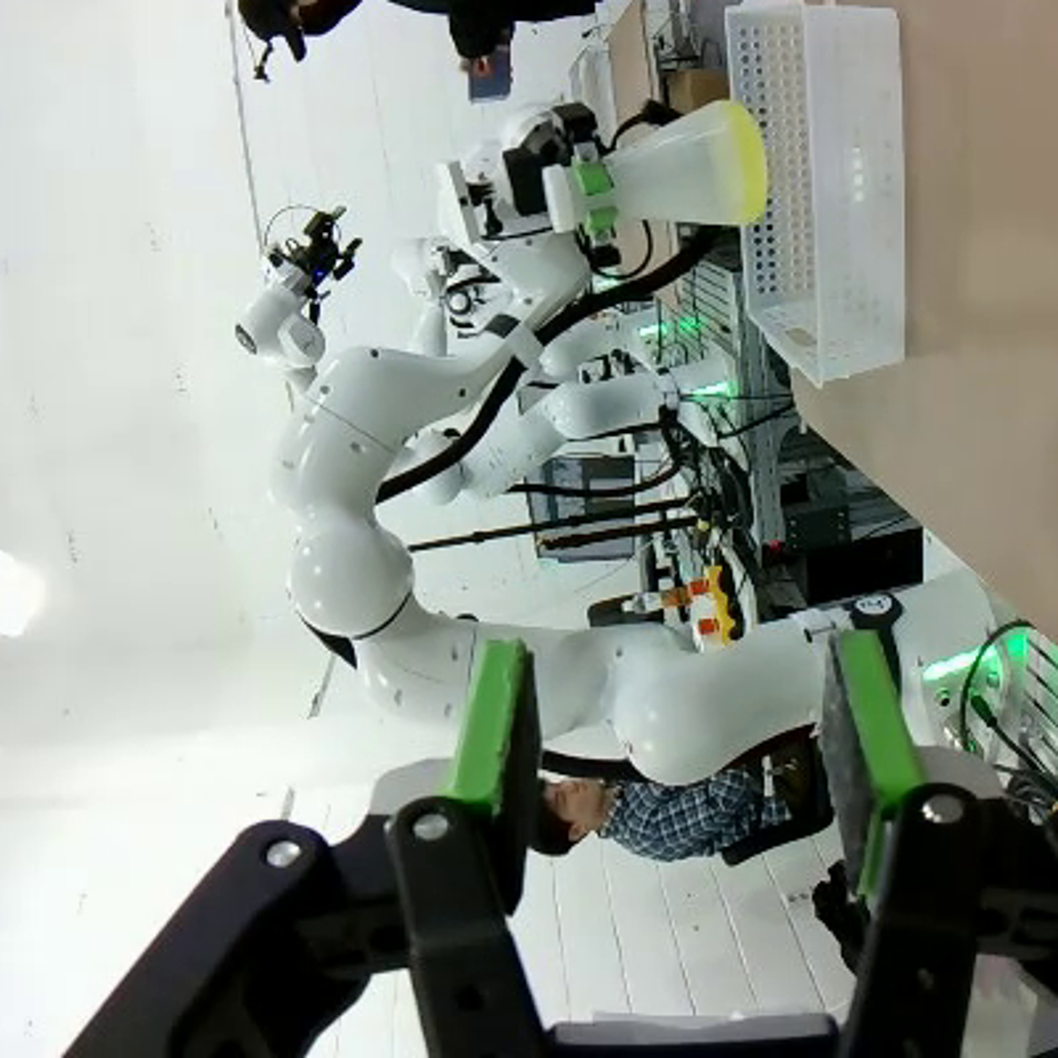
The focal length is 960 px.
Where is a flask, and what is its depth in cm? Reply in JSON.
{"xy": [678, 175], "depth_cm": 74.1}
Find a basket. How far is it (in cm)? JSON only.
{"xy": [837, 186], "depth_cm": 66.7}
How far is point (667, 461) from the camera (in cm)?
285.2
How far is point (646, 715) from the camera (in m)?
0.85
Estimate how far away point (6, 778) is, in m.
3.83
